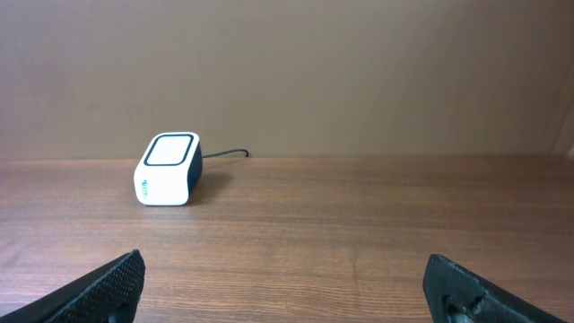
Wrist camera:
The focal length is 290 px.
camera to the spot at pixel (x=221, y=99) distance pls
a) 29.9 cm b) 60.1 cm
b
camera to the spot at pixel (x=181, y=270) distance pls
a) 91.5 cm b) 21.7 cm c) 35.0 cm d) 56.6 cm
c
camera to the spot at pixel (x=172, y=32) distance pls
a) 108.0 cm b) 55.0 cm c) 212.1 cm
b
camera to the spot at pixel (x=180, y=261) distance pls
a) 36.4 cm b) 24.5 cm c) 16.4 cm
a
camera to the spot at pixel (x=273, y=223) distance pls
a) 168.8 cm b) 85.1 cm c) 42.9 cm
c
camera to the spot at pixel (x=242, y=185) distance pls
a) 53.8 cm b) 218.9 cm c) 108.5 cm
a
